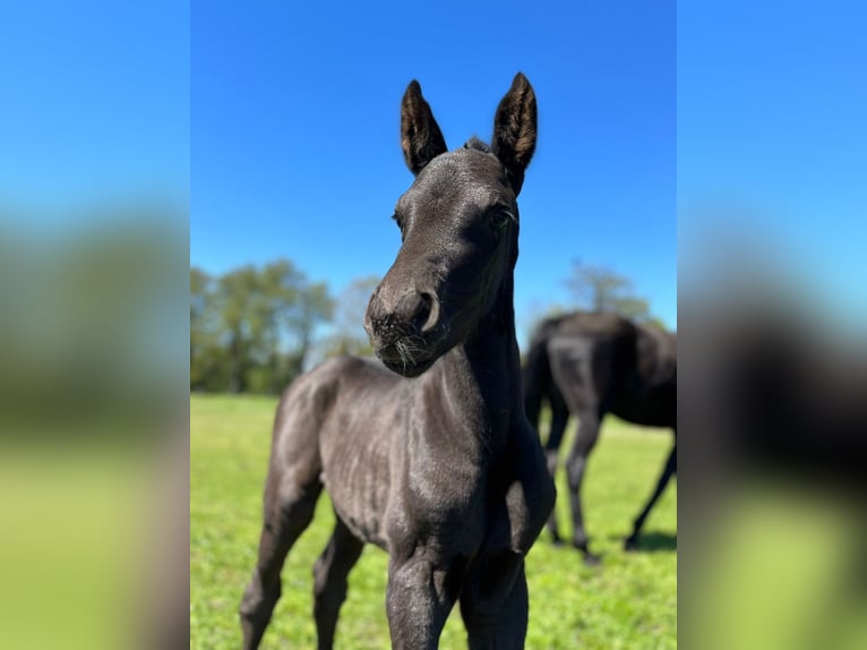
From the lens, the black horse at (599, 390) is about 4.8 meters away.
